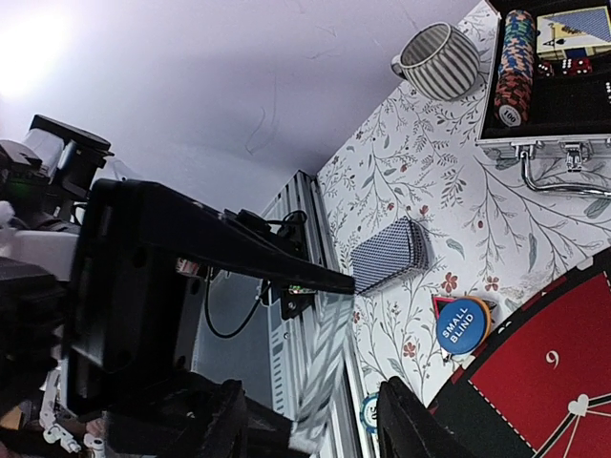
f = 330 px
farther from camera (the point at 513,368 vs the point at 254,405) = The point at 513,368.
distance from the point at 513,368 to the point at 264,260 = 22.4 centimetres.
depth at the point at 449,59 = 31.9 centimetres.
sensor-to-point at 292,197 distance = 65.4 centimetres.
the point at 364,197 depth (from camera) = 46.0 centimetres.
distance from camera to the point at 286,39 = 49.5 centimetres.
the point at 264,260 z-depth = 10.2 centimetres.
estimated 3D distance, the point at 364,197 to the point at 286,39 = 30.4 centimetres.
